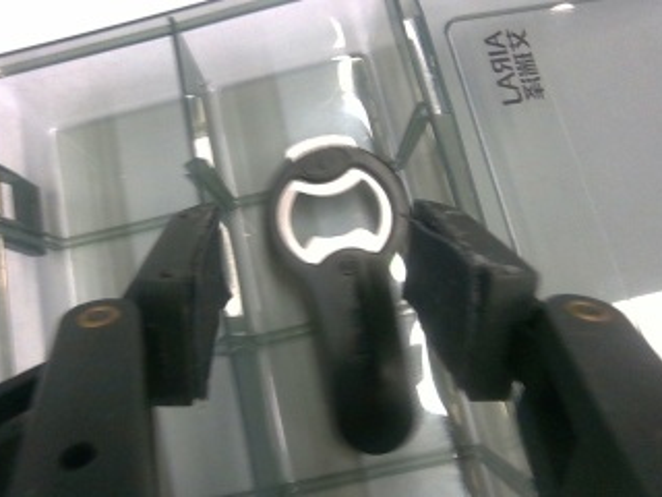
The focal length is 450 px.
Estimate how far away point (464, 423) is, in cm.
14.5
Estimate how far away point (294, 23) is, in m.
0.176
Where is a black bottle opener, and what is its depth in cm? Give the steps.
Position in the image: (340, 264)
Edge pixels: (337, 147), (343, 437)
Span in pixels = √((343 − 337)² + (437 − 147)²) = 290 px
Actual span ≈ 9.7 cm
Distance from the camera = focal length × actual span / span in pixels = 450 × 9.7 / 290 = 15.1 cm
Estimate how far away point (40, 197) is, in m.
0.167
